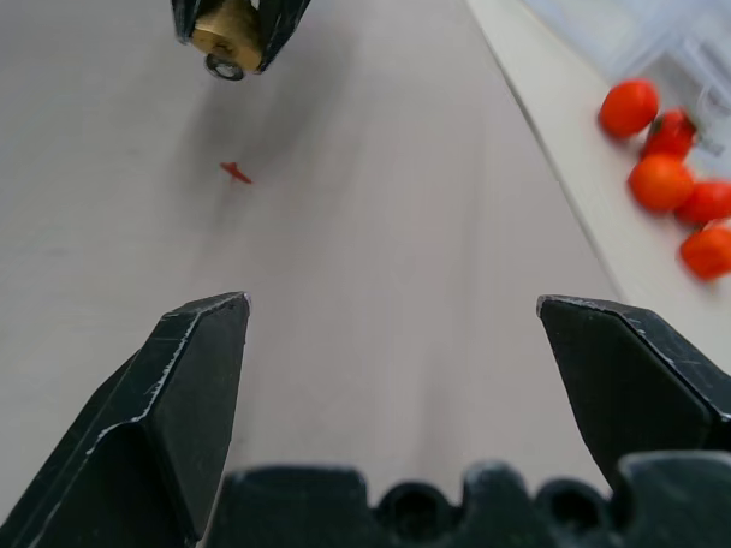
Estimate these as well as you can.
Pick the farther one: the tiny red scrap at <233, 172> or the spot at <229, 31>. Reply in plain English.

Between the tiny red scrap at <233, 172> and the spot at <229, 31>, the one lying at greater depth is the tiny red scrap.

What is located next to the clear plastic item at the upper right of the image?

A cluster of small red and orange tomatoes is next to the clear plastic item.

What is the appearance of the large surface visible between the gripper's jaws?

It is a plain, smooth, light grey surface.

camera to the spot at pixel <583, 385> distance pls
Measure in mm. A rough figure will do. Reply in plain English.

The spot at pixel <583, 385> has a depth from the camera of 86 mm.

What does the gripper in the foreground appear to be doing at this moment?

Holding its jaws open, with nothing grasped

